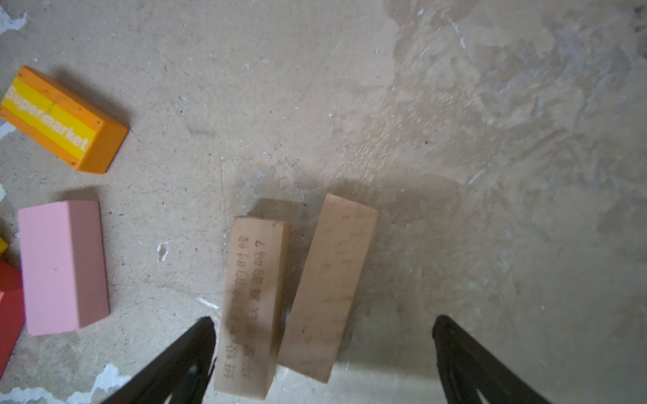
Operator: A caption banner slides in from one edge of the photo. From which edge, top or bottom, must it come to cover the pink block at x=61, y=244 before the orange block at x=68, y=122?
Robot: Bottom
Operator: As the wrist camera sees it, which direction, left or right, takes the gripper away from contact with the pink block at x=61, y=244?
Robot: Right
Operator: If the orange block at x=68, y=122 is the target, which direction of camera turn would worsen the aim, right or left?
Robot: Right
